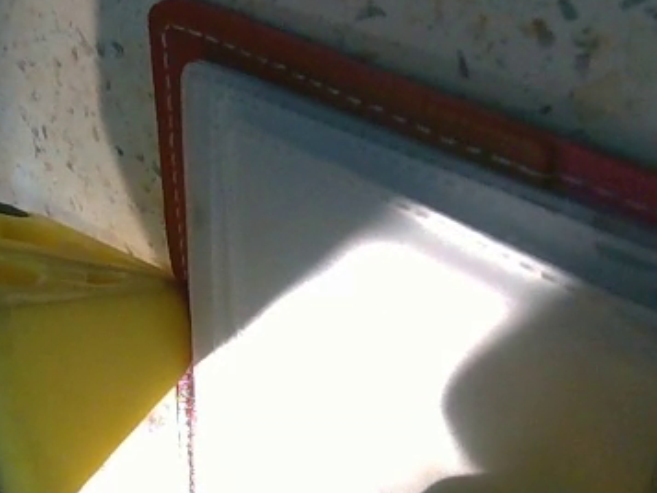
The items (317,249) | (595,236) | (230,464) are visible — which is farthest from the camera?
(230,464)

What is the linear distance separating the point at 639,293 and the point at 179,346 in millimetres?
75

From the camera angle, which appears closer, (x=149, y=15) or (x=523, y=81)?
(x=523, y=81)

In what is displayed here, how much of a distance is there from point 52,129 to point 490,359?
0.321 ft

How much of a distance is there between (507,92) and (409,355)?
0.030m

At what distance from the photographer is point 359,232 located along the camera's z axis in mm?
79

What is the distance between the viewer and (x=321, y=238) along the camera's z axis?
0.274 ft

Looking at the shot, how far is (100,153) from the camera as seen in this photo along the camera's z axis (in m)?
0.126

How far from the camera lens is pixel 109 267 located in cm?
11.3

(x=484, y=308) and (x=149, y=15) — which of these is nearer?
(x=484, y=308)

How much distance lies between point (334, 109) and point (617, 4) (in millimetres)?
32

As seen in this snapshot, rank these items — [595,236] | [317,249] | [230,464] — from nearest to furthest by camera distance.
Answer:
[595,236]
[317,249]
[230,464]

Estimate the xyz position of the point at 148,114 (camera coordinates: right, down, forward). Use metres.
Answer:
(-0.028, -0.020, 0.111)

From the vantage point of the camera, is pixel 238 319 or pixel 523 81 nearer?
pixel 523 81

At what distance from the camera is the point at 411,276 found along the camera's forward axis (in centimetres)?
7.6

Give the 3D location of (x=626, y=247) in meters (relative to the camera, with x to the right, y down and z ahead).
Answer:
(0.025, 0.000, 0.060)

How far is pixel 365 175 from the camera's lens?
76 millimetres

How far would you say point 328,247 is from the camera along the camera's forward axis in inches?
3.29

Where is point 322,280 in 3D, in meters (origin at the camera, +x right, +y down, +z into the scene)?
(-0.001, 0.004, 0.086)

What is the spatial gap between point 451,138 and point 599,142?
0.014m

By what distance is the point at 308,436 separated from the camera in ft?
0.334

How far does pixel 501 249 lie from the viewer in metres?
0.067

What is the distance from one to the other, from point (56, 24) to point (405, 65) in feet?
0.234
